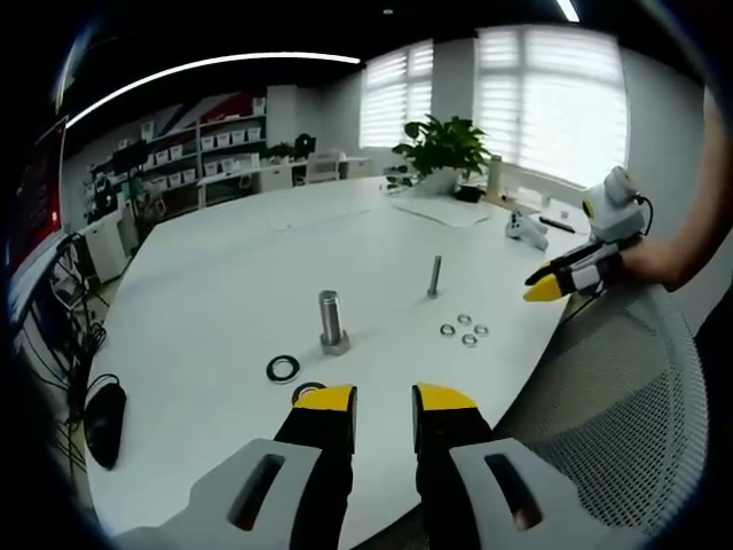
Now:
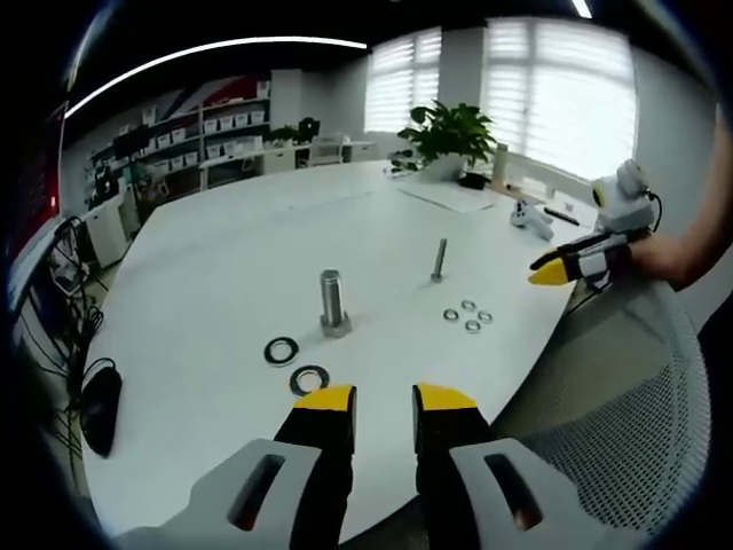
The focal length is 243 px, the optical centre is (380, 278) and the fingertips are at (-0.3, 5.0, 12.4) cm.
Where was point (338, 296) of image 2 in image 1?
[336, 315]
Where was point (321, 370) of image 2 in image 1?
[321, 387]
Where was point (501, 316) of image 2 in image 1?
[496, 330]
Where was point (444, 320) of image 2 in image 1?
[441, 335]
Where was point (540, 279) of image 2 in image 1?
[534, 295]
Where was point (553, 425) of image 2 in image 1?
[551, 434]
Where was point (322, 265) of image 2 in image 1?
[320, 286]
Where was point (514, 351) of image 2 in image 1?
[511, 363]
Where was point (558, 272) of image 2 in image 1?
[551, 287]
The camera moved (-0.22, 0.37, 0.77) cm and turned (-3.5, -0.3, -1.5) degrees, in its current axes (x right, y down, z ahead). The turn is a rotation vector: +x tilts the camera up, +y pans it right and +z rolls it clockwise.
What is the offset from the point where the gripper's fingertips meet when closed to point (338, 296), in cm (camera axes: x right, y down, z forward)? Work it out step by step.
Same point in image 1: (336, 315)
Lens distortion: small
Without the rotation = (336, 315) rotated by (3.5, 0.3, 1.5) degrees = (337, 299)
Disparity in y = 299 - 296 = 3 px, too small to triangulate
Estimated depth ≈ 22.0 cm
Right of the camera = (x - centre x) × depth / focal length = (338 - 380) × 22.0 / 243 = -3.8 cm
Down from the camera = (y - centre y) × depth / focal length = (296 - 278) × 22.0 / 243 = 1.6 cm
From the fingertips = (right, down, depth) - fingertips = (-3.8, 1.6, 22.0) - (-0.3, 5.0, 12.4) = (-3.5, -3.4, 9.6) cm
Between the fingers? no
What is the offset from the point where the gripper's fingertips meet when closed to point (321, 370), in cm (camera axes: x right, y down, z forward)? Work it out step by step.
Same point in image 1: (321, 387)
Lens distortion: small
Without the rotation = (321, 387) rotated by (3.5, 0.3, 1.5) degrees = (321, 368)
Disparity in y = 368 - 370 = -2 px, too small to triangulate
Estimated depth ≈ 20.7 cm
Right of the camera ≈ -5.4 cm
Down from the camera ≈ 8.4 cm
From the fingertips = (right, down, depth) - fingertips = (-5.4, 8.4, 20.7) - (-0.3, 5.0, 12.4) = (-5.1, 3.4, 8.3) cm
Between the fingers? no
